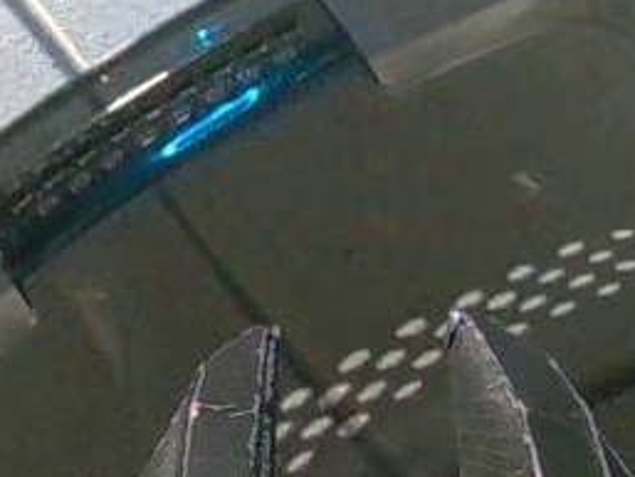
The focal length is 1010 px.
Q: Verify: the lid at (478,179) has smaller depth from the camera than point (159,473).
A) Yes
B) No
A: B)
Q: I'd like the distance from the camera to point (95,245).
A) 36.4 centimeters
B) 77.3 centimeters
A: A)
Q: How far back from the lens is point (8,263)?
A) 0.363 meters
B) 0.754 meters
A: A)
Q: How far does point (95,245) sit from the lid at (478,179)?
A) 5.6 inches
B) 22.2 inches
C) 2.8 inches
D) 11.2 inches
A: A)
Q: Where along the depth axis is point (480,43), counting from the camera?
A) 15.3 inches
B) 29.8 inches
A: A)
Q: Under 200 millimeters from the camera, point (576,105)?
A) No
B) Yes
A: A)
